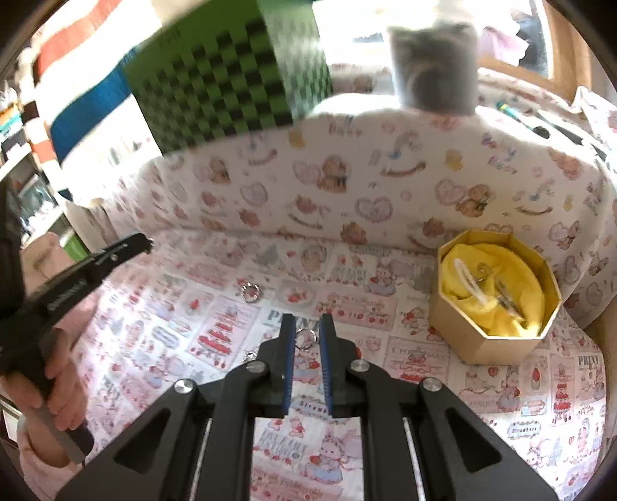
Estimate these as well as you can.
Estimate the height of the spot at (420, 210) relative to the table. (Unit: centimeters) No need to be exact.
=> 5 cm
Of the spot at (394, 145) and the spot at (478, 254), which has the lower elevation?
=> the spot at (478, 254)
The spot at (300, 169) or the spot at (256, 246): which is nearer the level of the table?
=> the spot at (256, 246)
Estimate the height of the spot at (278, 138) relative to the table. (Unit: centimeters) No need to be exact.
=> 12 cm
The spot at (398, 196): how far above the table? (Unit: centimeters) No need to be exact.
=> 7 cm
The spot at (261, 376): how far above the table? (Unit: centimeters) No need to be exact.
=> 10 cm
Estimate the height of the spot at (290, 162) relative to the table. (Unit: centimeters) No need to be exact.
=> 10 cm
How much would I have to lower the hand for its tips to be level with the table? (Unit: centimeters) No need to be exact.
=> 6 cm
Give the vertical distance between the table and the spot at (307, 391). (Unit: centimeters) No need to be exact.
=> 0 cm
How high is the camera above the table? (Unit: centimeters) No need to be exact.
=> 18 cm
